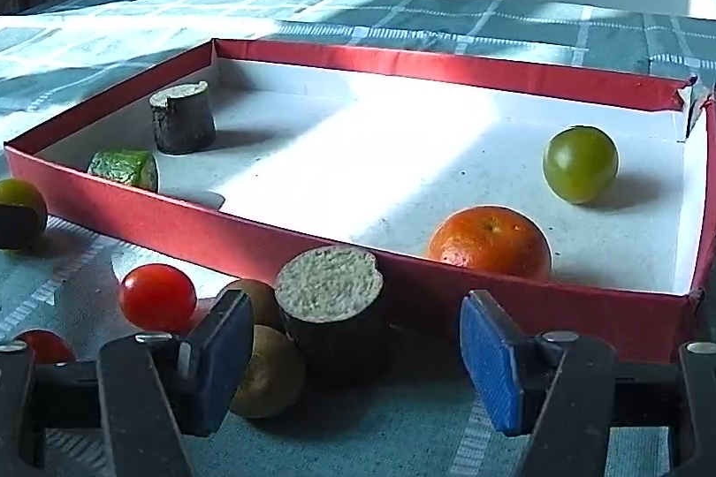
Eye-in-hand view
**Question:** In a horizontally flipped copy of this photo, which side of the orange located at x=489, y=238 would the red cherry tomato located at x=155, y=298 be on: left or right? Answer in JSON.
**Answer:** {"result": "right"}

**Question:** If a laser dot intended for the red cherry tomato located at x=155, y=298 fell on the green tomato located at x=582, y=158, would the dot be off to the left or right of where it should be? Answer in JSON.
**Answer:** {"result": "right"}

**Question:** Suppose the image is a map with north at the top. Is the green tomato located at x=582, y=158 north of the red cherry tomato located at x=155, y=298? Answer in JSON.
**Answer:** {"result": "yes"}

